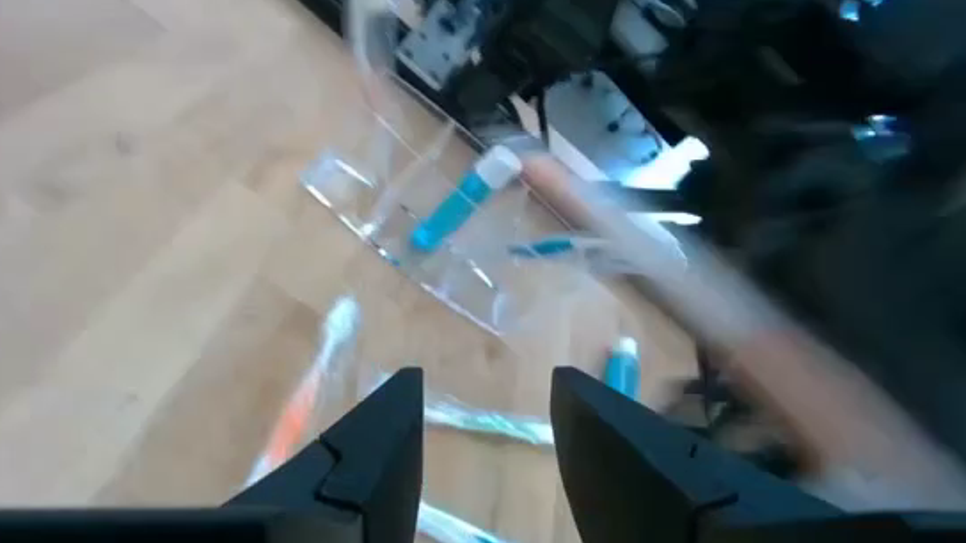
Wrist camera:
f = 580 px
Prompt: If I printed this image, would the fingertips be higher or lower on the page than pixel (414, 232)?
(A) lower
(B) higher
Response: (A) lower

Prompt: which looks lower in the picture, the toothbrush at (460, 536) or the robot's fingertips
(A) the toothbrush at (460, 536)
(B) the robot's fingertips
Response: (A) the toothbrush at (460, 536)

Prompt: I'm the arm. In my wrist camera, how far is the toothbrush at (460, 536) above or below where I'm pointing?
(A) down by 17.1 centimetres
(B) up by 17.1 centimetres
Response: (A) down by 17.1 centimetres

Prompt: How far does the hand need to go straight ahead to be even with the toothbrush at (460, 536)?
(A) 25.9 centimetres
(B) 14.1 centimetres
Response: (B) 14.1 centimetres

